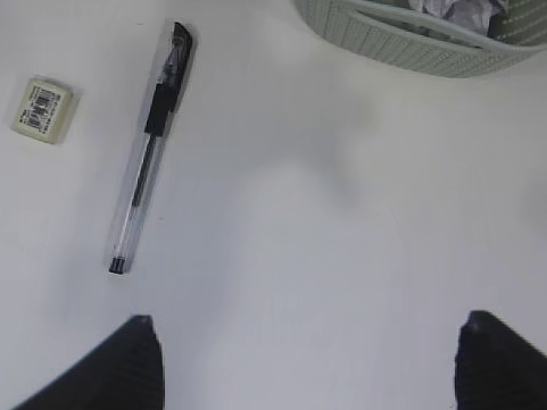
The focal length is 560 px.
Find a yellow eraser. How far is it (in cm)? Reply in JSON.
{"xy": [41, 110], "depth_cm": 31.4}
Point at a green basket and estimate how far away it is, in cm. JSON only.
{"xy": [424, 47], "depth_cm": 27.8}
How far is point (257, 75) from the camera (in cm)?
34.0
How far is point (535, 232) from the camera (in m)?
0.349
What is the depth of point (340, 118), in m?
0.343
